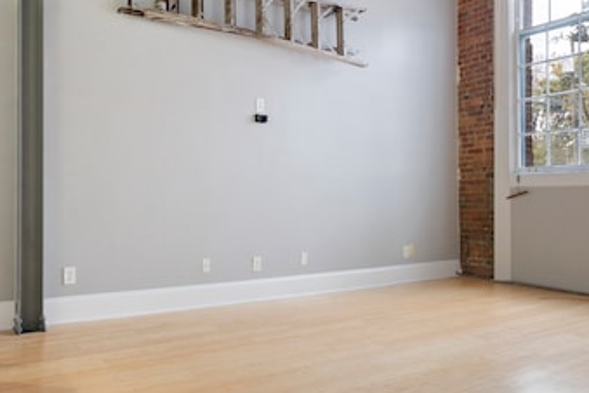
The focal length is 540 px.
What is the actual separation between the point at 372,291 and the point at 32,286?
3.09m

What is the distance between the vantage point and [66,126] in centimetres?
376

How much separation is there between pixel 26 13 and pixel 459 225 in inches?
196

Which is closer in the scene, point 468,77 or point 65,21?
point 65,21

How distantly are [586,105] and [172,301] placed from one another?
427cm

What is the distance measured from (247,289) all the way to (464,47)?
3.86 metres

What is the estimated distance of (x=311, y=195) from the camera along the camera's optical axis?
512 centimetres

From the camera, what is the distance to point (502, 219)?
596 cm

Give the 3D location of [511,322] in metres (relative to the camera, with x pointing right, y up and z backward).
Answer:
(1.57, -0.91, -4.10)

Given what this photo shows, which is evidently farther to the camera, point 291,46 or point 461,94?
point 461,94

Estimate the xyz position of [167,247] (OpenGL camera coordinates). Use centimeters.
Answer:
(-102, -40, -425)

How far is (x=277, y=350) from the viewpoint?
326cm

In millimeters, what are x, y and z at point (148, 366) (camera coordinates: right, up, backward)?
(-792, -907, -2908)

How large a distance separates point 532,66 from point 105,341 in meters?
4.99

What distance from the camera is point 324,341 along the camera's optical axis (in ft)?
11.4

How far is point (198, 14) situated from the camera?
422cm

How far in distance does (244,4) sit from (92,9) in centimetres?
136

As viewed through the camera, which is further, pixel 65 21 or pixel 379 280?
pixel 379 280

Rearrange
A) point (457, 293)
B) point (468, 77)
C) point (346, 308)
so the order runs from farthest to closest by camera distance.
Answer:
1. point (468, 77)
2. point (457, 293)
3. point (346, 308)

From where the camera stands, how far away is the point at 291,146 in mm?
4965

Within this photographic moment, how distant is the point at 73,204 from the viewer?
381 centimetres

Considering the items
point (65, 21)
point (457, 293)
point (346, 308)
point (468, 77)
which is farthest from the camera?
point (468, 77)

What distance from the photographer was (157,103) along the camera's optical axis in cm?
416
